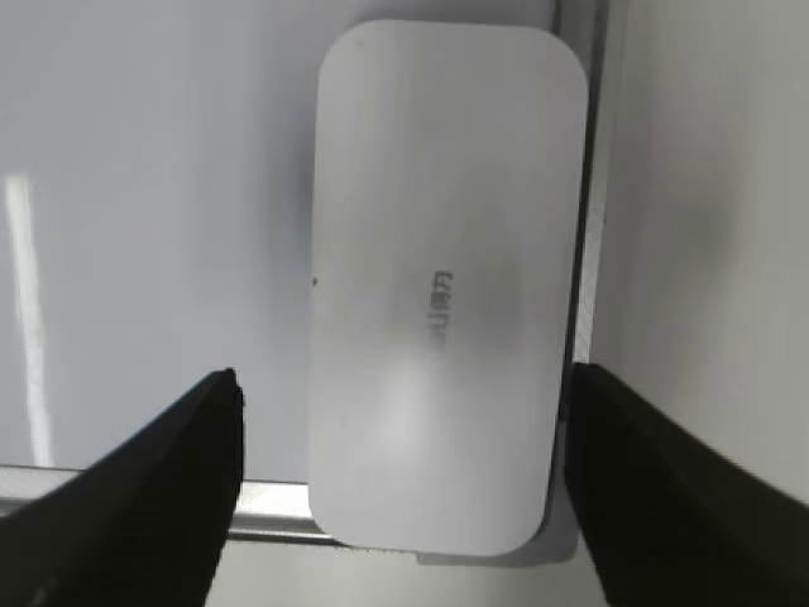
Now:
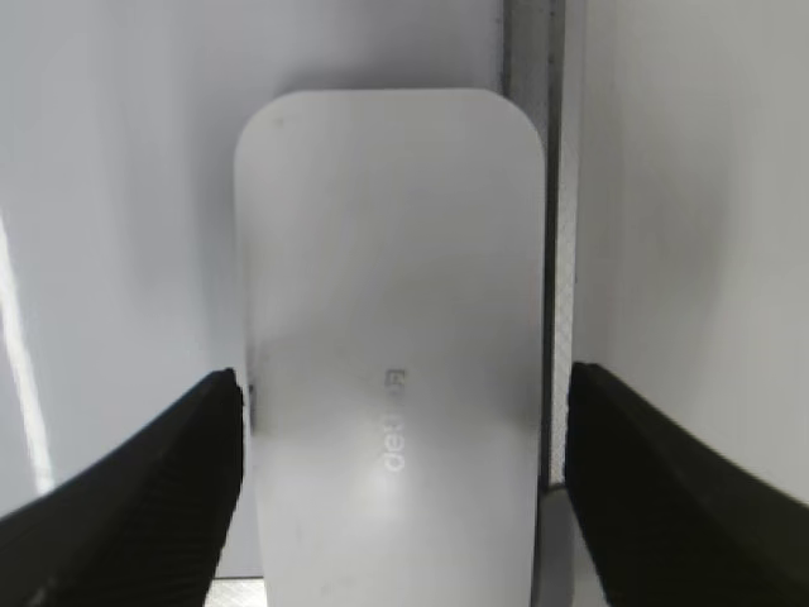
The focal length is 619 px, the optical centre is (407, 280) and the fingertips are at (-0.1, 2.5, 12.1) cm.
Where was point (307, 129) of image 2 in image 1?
[384, 54]
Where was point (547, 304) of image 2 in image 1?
[577, 263]
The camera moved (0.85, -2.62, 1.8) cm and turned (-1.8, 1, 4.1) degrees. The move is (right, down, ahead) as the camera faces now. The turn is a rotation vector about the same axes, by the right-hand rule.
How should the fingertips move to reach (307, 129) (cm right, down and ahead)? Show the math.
In image 1: (384, 54)
Lens distortion: small
With the camera's turn undone = (384, 54) rotated by (1.8, -1, -4.1) degrees = (356, 34)
Parallax in y = 34 - 129 = -95 px
Pixels from centre = 34 - 280 = -246 px
Depth = (focal length * move down - pixels from centre * move ahead) / parallax = (619 * (-2.62) - (-246) * 1.8) / (-95) = (-1621.78 - (-442.8)) / (-95) = -1178.98 / (-95) = 12.4 cm
Right of the camera = (x - centre x) * depth / focal length = (307 - 407) * 12.4 / 619 = -2.0 cm
Down from the camera = (y - centre y) * depth / focal length = (129 - 280) * 12.4 / 619 = -3.0 cm
Offset = (right, down, depth) - fingertips = (-2.0, -3.0, 12.4) - (-0.1, 2.5, 12.1) = (-1.9, -5.5, 0.3) cm
Would closing now pinch that exact spot? no
